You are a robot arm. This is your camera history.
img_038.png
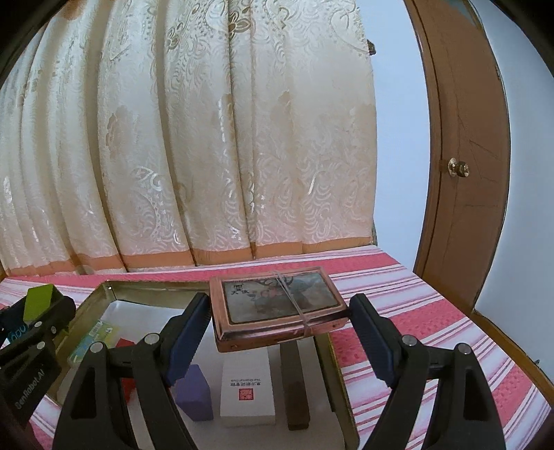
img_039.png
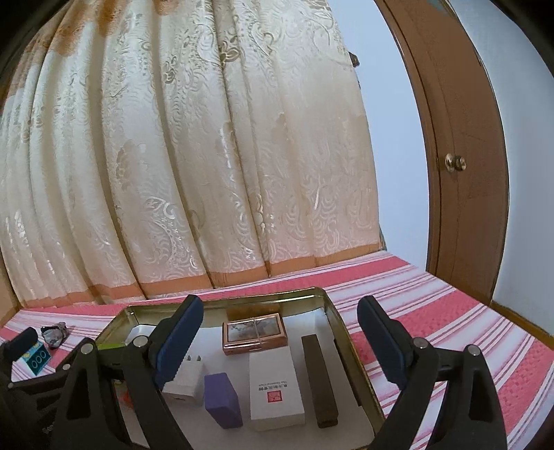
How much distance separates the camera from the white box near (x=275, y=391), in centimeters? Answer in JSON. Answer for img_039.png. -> {"result_cm": 13.8}
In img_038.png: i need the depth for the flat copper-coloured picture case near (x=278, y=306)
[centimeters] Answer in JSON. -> {"result_cm": 10.5}
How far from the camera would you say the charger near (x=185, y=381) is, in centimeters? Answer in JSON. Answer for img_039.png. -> {"result_cm": 15.4}
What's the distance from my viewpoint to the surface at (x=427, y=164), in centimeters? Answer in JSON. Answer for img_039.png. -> {"result_cm": 49.2}
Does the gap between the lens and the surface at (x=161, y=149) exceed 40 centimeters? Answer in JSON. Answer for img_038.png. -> {"result": false}
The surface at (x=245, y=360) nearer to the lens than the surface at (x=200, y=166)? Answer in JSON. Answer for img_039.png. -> {"result": true}
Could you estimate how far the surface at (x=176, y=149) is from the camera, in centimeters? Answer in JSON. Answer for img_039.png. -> {"result_cm": 32.6}
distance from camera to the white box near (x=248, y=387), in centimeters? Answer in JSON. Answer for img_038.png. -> {"result_cm": 13.4}
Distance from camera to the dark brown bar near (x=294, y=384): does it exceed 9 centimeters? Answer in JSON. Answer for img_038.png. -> {"result": true}
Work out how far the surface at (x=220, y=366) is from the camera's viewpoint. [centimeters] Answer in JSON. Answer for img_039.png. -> {"result_cm": 19.7}
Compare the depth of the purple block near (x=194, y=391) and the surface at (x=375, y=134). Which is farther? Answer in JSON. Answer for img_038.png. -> {"result": "surface at (x=375, y=134)"}
